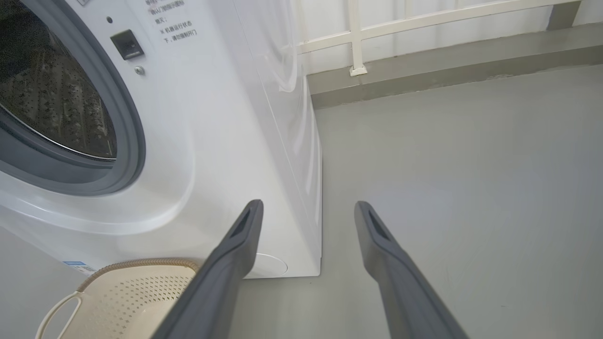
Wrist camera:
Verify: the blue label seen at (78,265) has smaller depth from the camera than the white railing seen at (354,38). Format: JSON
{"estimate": true}
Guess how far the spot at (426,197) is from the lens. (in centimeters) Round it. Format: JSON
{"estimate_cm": 52}
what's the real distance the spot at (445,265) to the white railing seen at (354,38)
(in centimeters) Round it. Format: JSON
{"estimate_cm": 80}
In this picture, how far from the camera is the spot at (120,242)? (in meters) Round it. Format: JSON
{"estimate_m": 0.40}
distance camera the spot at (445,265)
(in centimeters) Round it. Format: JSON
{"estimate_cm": 41}
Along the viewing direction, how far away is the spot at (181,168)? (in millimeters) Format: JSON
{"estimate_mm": 287}
